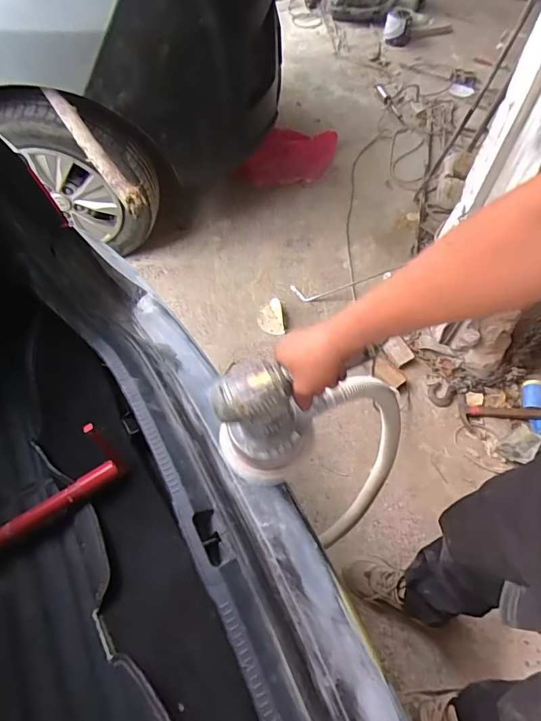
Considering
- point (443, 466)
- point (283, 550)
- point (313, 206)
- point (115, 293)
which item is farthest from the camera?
point (313, 206)

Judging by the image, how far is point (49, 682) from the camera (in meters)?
0.653

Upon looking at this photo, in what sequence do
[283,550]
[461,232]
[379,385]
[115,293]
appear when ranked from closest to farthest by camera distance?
[461,232], [283,550], [379,385], [115,293]

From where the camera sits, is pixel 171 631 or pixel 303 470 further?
pixel 303 470

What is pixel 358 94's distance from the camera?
2.400m

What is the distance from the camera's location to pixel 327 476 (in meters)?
1.359

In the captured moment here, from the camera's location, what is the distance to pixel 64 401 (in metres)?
0.844

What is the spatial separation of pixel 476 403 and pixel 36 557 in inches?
50.68

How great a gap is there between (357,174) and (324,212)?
28.5cm

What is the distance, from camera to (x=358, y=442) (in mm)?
1402

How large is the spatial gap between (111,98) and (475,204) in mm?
1092

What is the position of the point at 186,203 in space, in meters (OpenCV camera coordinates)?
(-0.338, -0.628, 1.819)

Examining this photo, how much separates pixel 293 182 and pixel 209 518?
179.4cm

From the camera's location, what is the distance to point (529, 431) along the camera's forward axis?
1.394 meters

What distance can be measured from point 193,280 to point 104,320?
102.0cm

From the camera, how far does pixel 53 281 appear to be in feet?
2.387

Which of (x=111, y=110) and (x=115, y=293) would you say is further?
(x=111, y=110)

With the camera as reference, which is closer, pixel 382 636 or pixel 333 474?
pixel 382 636

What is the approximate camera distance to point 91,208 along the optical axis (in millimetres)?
1600

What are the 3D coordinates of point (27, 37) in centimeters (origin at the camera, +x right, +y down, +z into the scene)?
(-61.5, -81.7, 114.8)

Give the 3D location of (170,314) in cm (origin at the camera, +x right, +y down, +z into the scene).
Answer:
(-18.8, -8.5, 84.6)

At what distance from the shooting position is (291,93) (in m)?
2.457

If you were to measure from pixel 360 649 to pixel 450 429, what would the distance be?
3.281 ft
